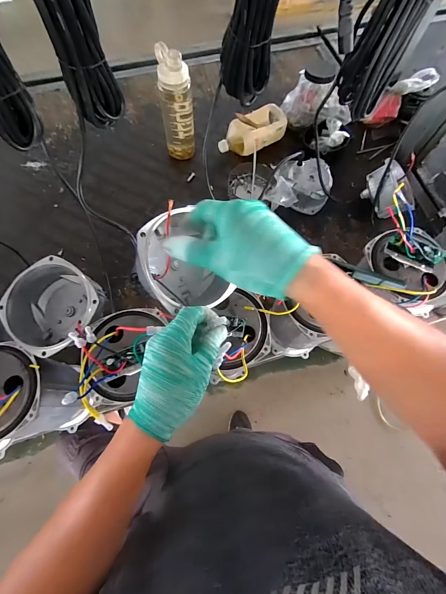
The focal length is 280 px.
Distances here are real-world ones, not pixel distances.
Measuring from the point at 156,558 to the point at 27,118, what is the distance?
0.56 meters

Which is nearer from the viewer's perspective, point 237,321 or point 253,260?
point 253,260

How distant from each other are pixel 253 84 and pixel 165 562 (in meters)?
0.63

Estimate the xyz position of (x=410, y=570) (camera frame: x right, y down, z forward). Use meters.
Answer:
(0.126, 0.185, 0.191)

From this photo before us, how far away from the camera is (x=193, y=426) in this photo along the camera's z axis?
4.239 feet

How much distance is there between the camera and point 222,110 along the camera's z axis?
862 mm

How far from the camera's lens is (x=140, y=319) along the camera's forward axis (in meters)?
0.45

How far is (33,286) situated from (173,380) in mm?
311

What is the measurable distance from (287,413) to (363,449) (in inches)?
13.26

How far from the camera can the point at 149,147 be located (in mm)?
847

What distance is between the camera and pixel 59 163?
82.7cm

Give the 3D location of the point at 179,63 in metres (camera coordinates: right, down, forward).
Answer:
(-0.096, -0.517, 0.623)

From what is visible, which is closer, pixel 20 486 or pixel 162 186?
pixel 162 186

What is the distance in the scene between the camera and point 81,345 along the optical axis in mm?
371

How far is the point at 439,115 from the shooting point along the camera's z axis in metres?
0.71

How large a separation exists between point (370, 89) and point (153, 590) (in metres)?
0.68

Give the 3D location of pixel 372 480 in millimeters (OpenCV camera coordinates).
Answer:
(591, 727, 1115)

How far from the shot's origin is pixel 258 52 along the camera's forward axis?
41.8 centimetres

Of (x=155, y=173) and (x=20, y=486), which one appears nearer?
(x=155, y=173)

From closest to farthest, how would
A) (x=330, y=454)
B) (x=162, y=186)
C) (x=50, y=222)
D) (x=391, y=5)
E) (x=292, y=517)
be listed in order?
(x=292, y=517), (x=391, y=5), (x=50, y=222), (x=162, y=186), (x=330, y=454)

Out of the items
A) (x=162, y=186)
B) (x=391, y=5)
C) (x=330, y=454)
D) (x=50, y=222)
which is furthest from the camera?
(x=330, y=454)

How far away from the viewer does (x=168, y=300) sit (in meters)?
0.34

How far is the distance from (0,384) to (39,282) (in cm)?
15.7
